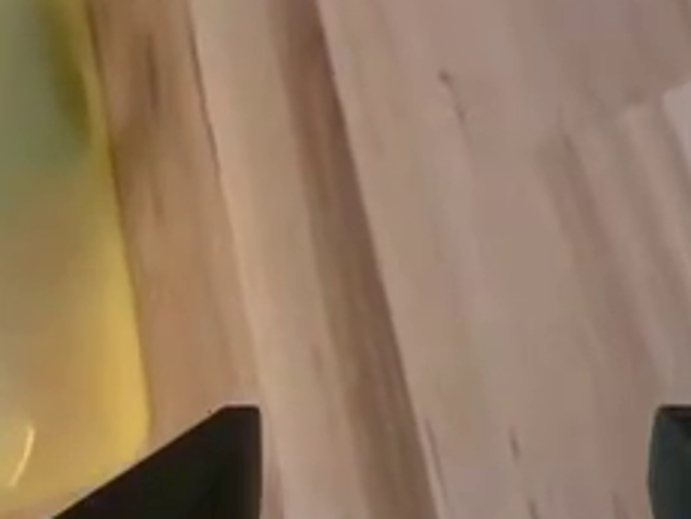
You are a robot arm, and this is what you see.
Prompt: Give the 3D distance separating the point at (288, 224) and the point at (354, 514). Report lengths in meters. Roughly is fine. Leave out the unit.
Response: 0.08

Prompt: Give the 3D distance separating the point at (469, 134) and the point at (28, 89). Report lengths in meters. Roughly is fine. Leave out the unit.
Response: 0.13

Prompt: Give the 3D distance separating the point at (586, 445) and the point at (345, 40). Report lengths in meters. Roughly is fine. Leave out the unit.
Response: 0.12

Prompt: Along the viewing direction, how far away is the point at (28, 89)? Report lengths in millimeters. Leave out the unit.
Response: 283

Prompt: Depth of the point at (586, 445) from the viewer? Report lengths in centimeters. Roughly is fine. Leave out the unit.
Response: 20

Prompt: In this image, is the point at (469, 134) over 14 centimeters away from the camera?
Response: yes

